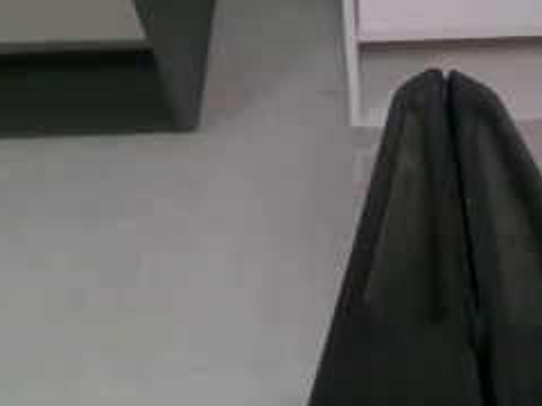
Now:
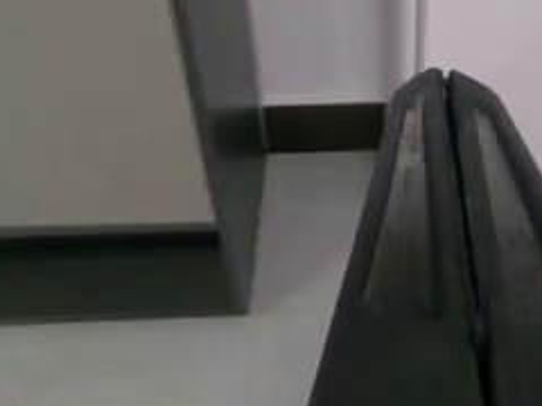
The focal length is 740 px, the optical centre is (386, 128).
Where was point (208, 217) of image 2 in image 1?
[140, 35]
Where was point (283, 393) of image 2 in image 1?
[231, 209]
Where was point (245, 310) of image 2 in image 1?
[194, 126]
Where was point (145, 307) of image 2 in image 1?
[91, 125]
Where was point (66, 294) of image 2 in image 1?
[10, 111]
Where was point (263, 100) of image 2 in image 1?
out of view
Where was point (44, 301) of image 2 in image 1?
out of view
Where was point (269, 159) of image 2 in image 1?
out of view
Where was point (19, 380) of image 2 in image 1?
out of view
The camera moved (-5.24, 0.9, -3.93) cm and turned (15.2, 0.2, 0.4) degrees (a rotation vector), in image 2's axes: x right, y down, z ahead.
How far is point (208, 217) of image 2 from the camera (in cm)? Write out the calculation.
Match in image 1: (140, 35)
Lens distortion: small
With the camera's turn undone = (140, 35) rotated by (-15.2, -0.2, -0.4) degrees = (137, 234)
Shift in x = 137 − 208 = -71 px
Pixels from centre = 137 − 386 = -249 px
Depth = (focal length × move right − pixels from centre × move ahead) ÷ shift = (740 × (-5.24) − (-249) × (-3.93)) ÷ (-71) = (-3877.6 − 978.57) ÷ (-71) = -4856.17 ÷ (-71) = 68.4 cm
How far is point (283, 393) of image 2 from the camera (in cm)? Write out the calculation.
Match in image 1: (231, 209)
Lens distortion: small
With the camera's turn undone = (231, 209) rotated by (-15.2, -0.2, -0.4) degrees = (219, 420)
Shift in x = 219 − 283 = -64 px
Pixels from centre = 219 − 386 = -167 px
Depth = (focal length × move right − pixels from centre × move ahead) ÷ shift = (740 × (-5.24) − (-167) × (-3.93)) ÷ (-64) = (-3877.6 − 656.31) ÷ (-64) = -4533.91 ÷ (-64) = 70.8 cm
